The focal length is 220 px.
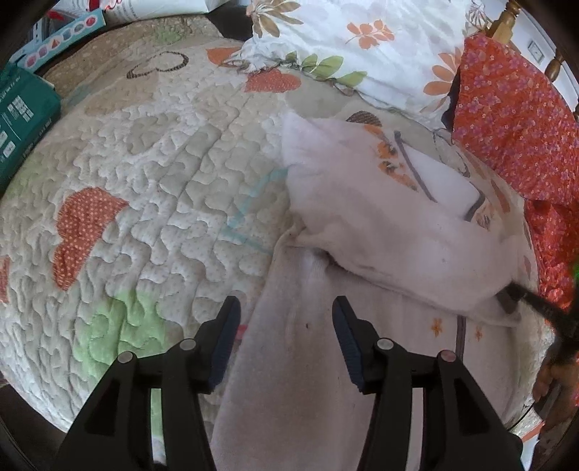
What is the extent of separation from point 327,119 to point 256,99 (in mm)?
94

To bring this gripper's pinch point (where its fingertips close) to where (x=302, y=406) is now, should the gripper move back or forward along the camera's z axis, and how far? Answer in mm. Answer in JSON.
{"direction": "back", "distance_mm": 30}

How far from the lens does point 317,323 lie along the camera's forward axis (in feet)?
0.438

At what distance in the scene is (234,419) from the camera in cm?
9.4

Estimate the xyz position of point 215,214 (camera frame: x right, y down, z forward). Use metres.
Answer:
(-0.052, -0.021, 0.157)

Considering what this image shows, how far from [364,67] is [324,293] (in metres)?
0.356

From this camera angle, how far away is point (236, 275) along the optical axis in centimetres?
14.8

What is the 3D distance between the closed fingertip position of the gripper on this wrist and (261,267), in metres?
0.035

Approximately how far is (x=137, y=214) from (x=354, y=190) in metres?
0.182

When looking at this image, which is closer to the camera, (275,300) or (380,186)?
(275,300)

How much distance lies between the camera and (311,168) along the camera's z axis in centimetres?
19.0

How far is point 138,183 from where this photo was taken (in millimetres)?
148

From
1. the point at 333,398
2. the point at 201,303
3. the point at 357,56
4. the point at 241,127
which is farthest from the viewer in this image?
the point at 357,56

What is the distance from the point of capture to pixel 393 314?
0.514 ft

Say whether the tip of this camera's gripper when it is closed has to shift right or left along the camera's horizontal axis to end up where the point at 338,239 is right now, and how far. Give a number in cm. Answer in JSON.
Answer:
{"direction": "right", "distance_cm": 3.8}

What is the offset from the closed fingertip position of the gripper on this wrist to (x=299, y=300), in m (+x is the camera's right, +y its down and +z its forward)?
(0.008, 0.003, 0.010)

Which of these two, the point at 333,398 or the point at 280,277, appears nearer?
the point at 333,398

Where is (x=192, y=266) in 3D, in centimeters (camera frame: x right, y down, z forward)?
(-6.4, 1.6, 14.1)

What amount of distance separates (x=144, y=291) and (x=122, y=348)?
0.044 m

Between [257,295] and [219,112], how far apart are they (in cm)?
19.4

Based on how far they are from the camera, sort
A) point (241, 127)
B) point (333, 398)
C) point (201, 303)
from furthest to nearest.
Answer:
point (241, 127) → point (201, 303) → point (333, 398)

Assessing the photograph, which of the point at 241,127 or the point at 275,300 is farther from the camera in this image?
the point at 241,127

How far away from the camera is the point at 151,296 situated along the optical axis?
12.4 cm

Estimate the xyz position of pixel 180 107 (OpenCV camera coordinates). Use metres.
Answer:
(-0.118, -0.150, 0.194)

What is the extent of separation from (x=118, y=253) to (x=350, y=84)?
0.387 metres

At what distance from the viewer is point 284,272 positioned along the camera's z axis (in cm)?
15.0

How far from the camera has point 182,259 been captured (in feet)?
0.462
